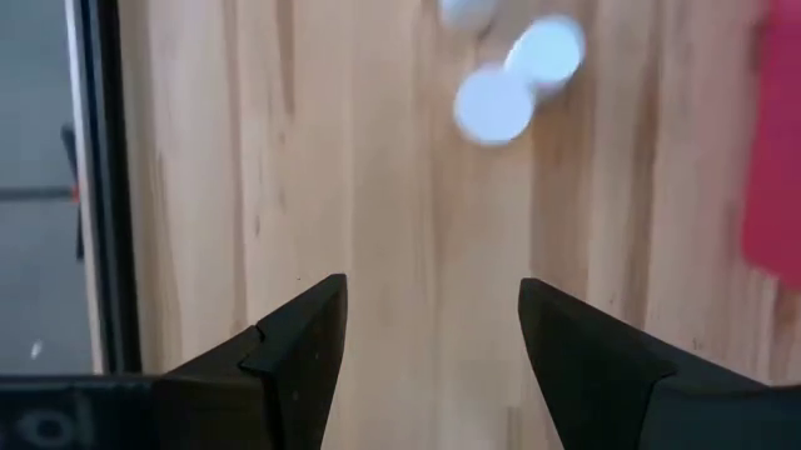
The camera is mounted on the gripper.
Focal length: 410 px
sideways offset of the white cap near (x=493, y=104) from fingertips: 4.1 centimetres right
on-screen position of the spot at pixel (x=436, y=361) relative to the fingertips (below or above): below
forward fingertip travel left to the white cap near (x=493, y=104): 14.7 centimetres
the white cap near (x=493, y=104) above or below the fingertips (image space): above
